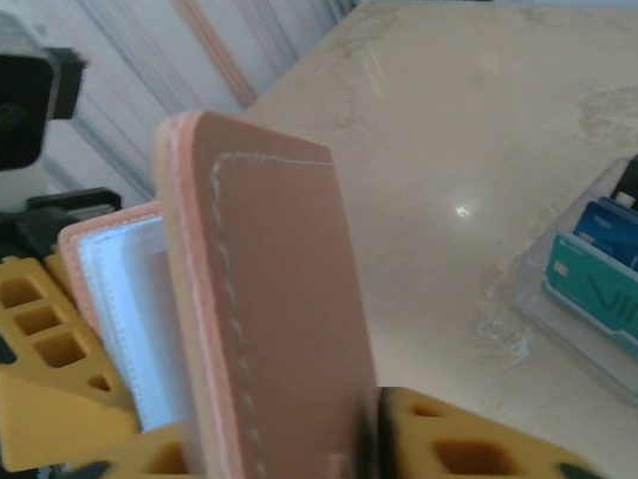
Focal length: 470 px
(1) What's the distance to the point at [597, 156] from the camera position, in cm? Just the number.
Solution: 40.3
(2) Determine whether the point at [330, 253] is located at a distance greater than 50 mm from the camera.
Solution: yep
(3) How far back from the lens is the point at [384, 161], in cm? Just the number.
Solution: 51.9
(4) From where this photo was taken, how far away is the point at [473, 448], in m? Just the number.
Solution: 0.070
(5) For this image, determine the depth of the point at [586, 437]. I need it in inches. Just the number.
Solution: 11.2
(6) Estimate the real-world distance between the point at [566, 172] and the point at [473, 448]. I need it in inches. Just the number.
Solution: 15.8
